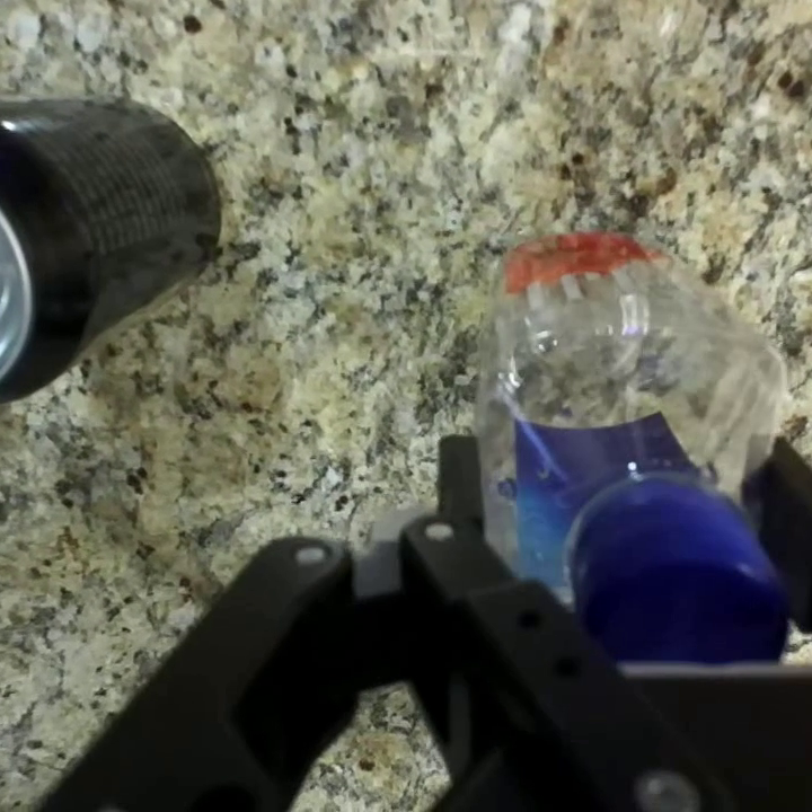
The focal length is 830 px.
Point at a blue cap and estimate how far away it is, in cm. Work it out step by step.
Location: (680, 599)
Endpoints: (572, 570), (775, 570)
Apparent size = 775 - 572 = 203 px
Real size ~ 3.0 cm
Distance from the camera = focal length * real size / apparent size = 830 * 3.0 / 203 = 12.3 cm
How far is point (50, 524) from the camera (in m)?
0.313
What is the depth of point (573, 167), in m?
0.268
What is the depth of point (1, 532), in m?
0.314
